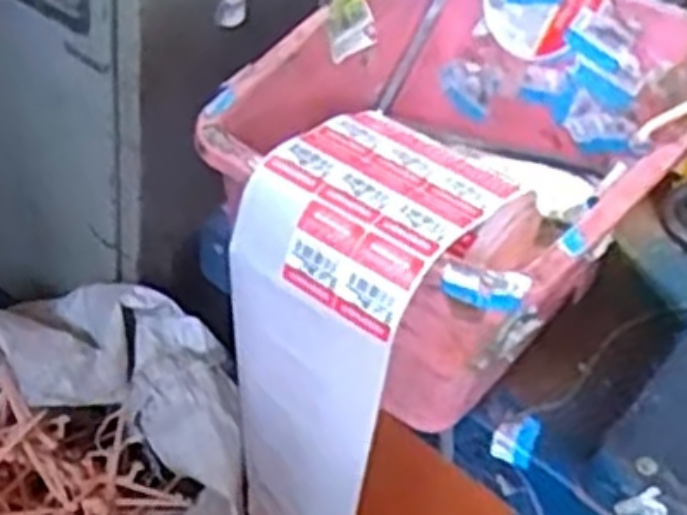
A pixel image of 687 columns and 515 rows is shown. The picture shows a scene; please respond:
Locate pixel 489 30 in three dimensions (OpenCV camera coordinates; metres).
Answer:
(0.074, -0.121, 0.602)

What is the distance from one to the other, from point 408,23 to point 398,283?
0.620ft

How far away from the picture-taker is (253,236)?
0.484 metres

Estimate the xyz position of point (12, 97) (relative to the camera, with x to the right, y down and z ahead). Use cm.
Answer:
(-25.2, -12.4, 78.6)

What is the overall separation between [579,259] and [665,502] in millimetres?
132

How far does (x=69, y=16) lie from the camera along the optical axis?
634 millimetres

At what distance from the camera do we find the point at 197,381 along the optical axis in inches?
30.15

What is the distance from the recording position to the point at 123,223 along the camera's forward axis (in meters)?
0.769

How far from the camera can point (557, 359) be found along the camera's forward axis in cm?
59.5

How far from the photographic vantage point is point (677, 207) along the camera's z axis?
22.81 inches

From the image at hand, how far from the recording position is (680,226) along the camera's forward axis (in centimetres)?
58.1

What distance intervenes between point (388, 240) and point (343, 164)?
4.9 cm

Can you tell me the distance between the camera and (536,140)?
640mm

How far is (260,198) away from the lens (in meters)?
0.476

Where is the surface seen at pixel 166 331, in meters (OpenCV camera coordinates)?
(-0.133, 0.056, 0.788)
